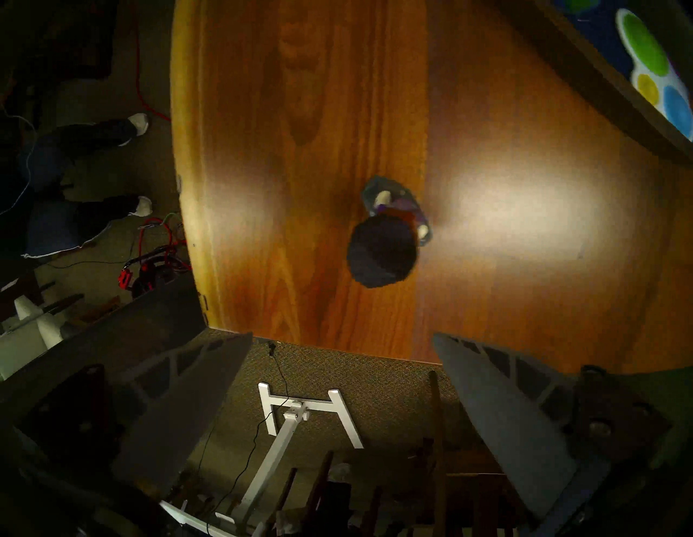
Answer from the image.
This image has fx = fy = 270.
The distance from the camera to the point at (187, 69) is 0.232 m.
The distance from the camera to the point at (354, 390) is 1.298 m.
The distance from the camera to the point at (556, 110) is 0.167 m.
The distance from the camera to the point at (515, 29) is 0.154 m.
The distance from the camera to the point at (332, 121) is 0.217 m.
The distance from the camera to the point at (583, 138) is 0.167 m.
